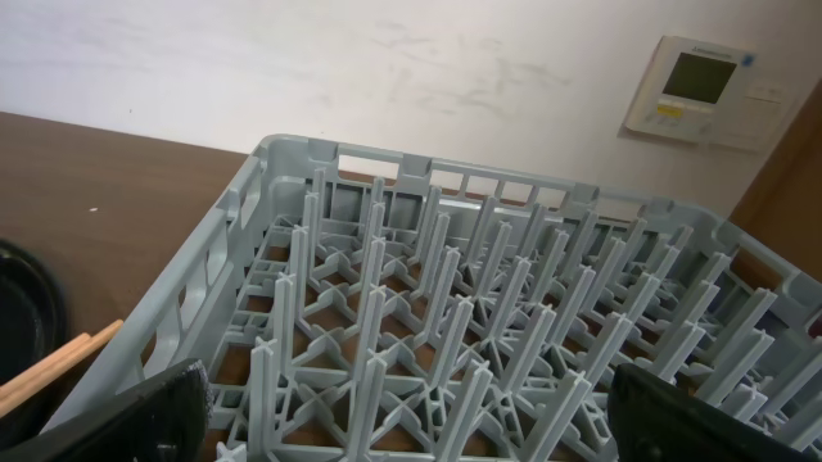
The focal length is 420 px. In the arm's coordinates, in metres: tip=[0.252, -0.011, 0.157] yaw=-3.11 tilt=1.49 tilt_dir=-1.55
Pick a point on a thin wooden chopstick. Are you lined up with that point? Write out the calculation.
Thin wooden chopstick: pixel (23, 392)
Spot straight below the gripper: below the picture
Gap right in the picture ~ -0.184 m
Gap up in the picture ~ 0.084 m
Picture right, in the arm's axes = (cos(yaw), sin(yaw)) = (cos(-3.11), sin(-3.11)) = (-1.000, -0.032)
Picture up, in the arm's axes = (-sin(yaw), cos(yaw)) = (0.032, -1.000)
Move = gap right * picture right + gap up * picture up = -0.184 * (-1.000, -0.032) + 0.084 * (0.032, -1.000) = (0.187, -0.078) m
Target = tip + move = (0.252, -0.011) + (0.187, -0.078) = (0.439, -0.089) m
Distance to move = sqrt(0.187**2 + (-0.078)**2) = 0.203 m
Lined up (within 0.02 m)? 0.203 >= 0.02, so no
